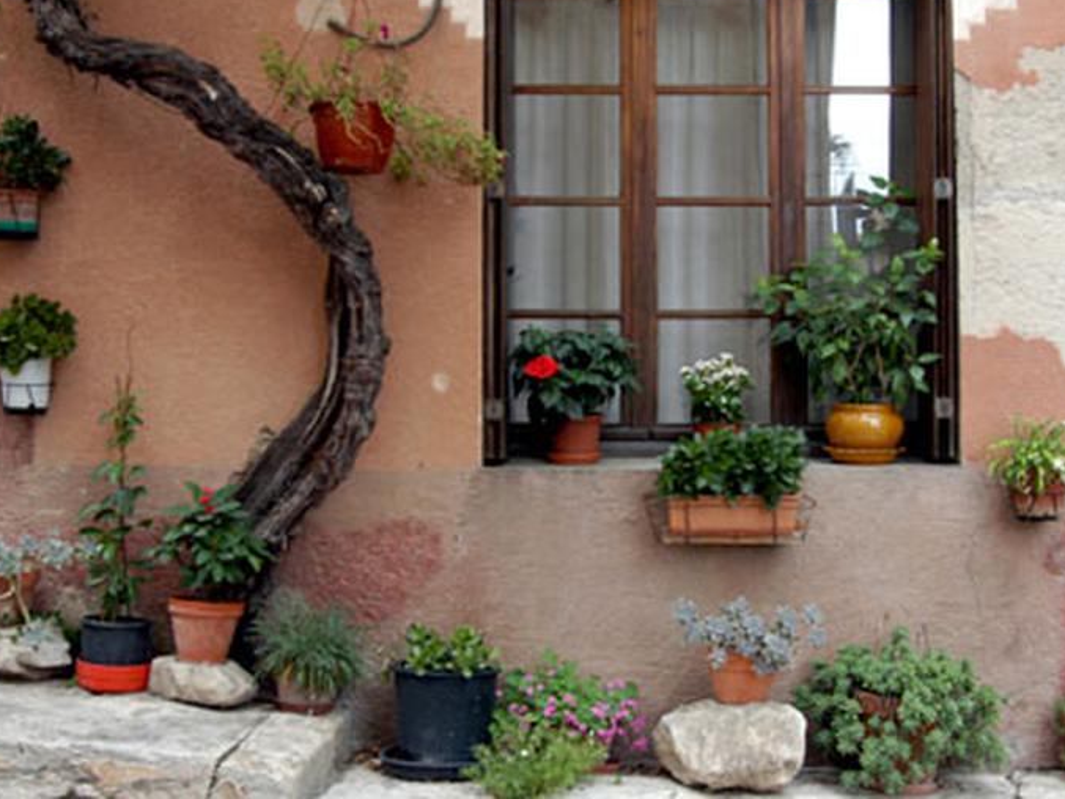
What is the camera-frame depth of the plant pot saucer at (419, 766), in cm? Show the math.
Opposite edges: (377, 759), (466, 774)
Physical size across the line of sight ≈ 28.9 cm
Size in pixels = √((466 - 377)² + (774 - 759)²) = 90 px
Focal length ≈ 1530 px
Depth = focal length · physical size / size in pixels = 1530 · 28.9 / 90 = 491.3 cm
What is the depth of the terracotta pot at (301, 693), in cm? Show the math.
Opposite edges: (274, 679), (333, 708)
Physical size across the line of sight ≈ 21.5 cm
Size in pixels = √((333 - 274)² + (708 - 679)²) = 66 px
Depth = focal length · physical size / size in pixels = 1530 · 21.5 / 66 = 498.4 cm
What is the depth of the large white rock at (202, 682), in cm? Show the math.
Opposite edges: (149, 678), (258, 687)
Physical size across the line of sight ≈ 35.3 cm
Size in pixels = √((258 - 149)² + (687 - 678)²) = 109 px
Depth = focal length · physical size / size in pixels = 1530 · 35.3 / 109 = 495.5 cm
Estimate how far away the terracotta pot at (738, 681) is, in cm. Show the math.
Opposite edges: (708, 675), (776, 675)
Physical size across the line of sight ≈ 22.2 cm
Size in pixels = 776 - 708 = 68 px
Depth = focal length · physical size / size in pixels = 1530 · 22.2 / 68 = 499.5 cm
